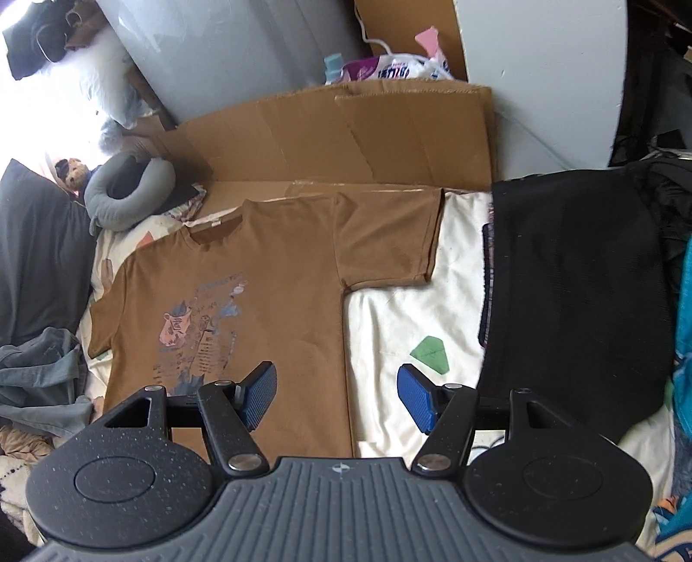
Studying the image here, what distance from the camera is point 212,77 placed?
0.563 metres

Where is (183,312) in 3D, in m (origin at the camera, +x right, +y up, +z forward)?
(-0.320, -0.039, 0.594)

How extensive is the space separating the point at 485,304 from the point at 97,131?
3.512 feet

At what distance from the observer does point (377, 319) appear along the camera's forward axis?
17.95 inches

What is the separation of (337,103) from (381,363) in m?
0.401

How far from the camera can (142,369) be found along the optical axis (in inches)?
21.95

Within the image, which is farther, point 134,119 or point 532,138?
point 134,119

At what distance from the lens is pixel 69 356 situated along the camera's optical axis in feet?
1.880

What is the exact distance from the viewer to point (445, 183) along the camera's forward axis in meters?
0.540

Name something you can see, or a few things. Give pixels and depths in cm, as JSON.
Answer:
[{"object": "bed", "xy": [389, 329], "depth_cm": 44.1}, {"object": "black garment", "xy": [575, 294], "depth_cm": 28.3}, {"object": "flattened cardboard", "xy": [346, 138], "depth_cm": 54.2}]

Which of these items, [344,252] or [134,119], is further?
[134,119]

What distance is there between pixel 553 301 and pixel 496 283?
0.069 m

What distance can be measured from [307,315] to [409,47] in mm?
651

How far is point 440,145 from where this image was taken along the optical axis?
0.456m

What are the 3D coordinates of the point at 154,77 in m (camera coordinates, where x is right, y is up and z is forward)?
(-0.492, 0.565, 0.589)

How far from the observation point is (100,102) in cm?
57.1

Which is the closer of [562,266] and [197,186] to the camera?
[562,266]

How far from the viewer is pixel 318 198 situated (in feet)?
2.039
